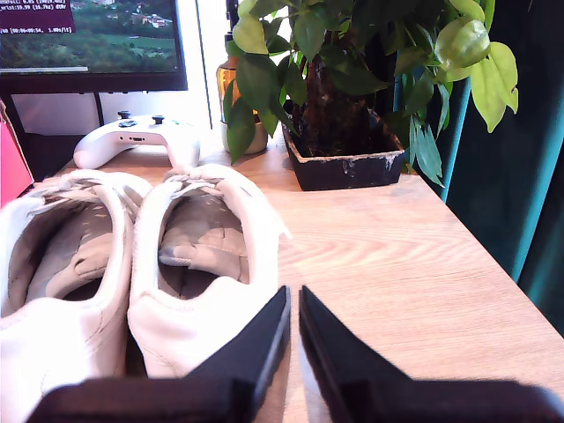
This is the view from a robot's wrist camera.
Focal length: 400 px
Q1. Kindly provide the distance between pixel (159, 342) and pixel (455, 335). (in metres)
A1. approximately 0.198 m

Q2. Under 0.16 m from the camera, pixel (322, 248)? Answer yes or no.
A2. no

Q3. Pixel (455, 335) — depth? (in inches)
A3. approximately 10.9 in

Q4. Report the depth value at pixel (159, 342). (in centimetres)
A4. approximately 18.9 cm

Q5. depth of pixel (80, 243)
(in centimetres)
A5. approximately 26.1 cm

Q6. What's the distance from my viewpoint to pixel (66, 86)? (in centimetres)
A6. approximately 41.2 cm

